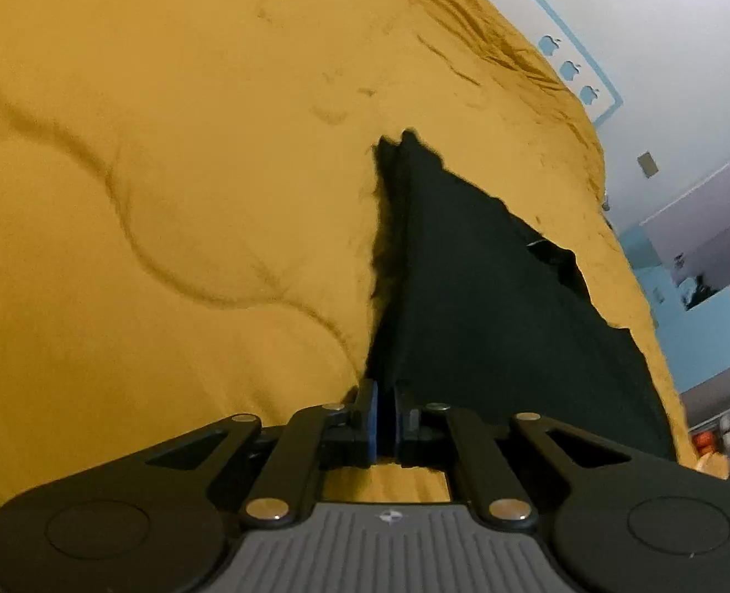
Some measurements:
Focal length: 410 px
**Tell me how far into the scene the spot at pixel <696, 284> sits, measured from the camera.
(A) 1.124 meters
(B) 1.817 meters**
(B) 1.817 meters

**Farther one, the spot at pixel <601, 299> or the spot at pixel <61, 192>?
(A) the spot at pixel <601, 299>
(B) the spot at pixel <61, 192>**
(A) the spot at pixel <601, 299>

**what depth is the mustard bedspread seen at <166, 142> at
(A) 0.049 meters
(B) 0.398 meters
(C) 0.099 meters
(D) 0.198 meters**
(D) 0.198 meters

